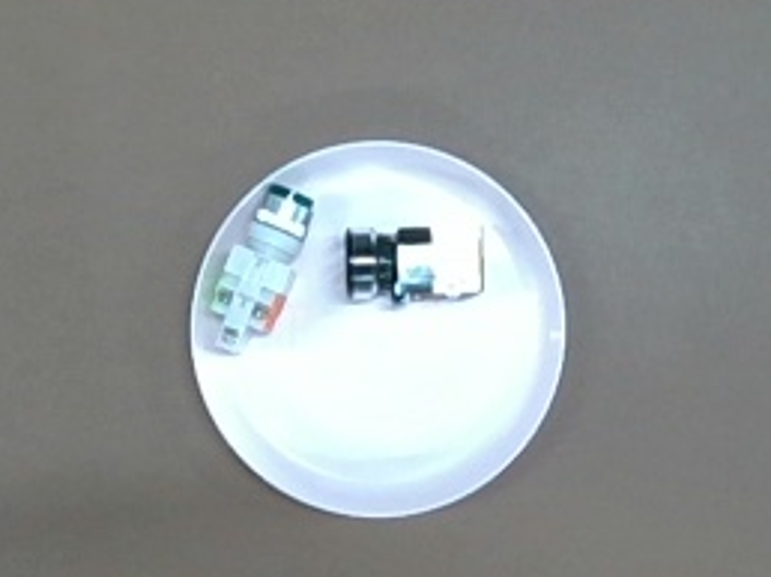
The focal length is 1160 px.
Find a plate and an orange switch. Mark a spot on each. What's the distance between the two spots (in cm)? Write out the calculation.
Plate: at (378, 449), depth ≈ 58.9 cm
Orange switch: at (404, 267), depth ≈ 57.4 cm
Offset across the image ≈ 9.1 cm
Depth offset = 58.9 - 57.4 = 1.5 cm
Distance = √(offset across the image² + depth offset²) = √(9.1² + 1.5²) = 9.2 cm
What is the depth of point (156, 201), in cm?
58.2
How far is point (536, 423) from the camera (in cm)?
57.0
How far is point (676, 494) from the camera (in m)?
0.588
